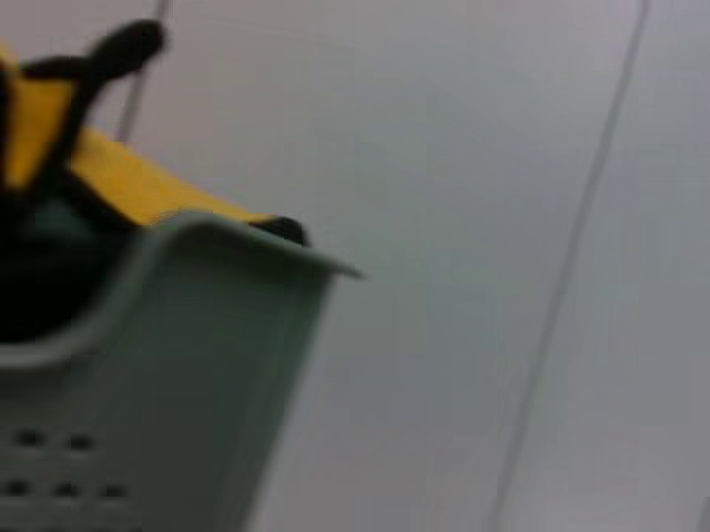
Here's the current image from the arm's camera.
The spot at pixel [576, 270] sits 60 centimetres from the camera.
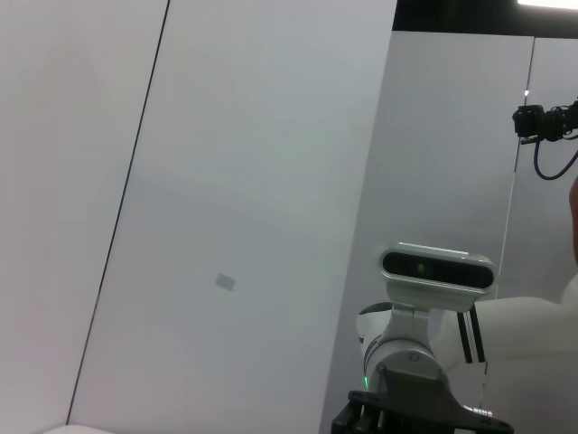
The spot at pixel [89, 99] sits 75 centimetres from the camera.
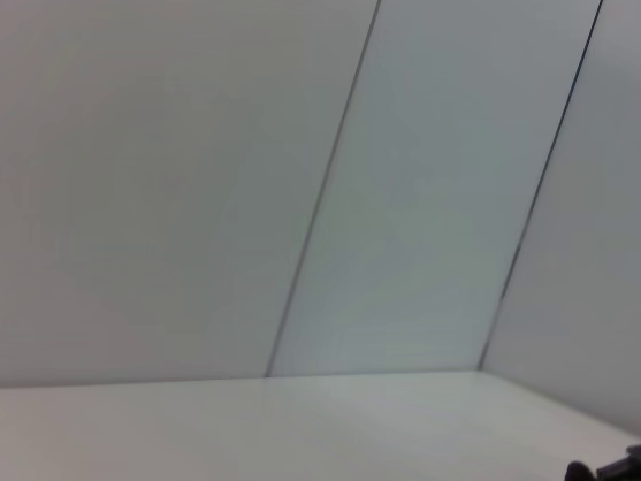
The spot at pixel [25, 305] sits 48 centimetres from the camera.
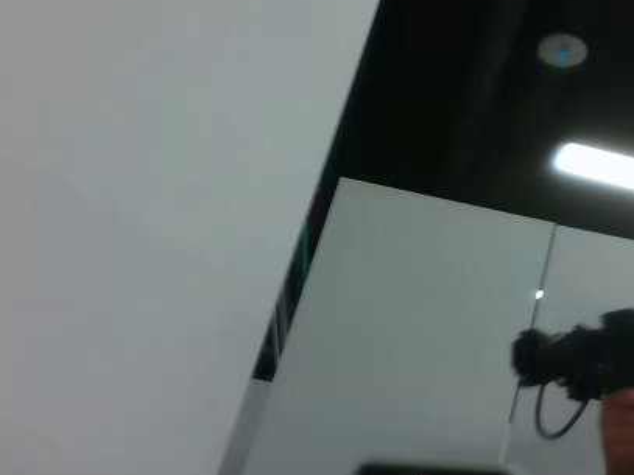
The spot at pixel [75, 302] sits 92 centimetres from the camera.
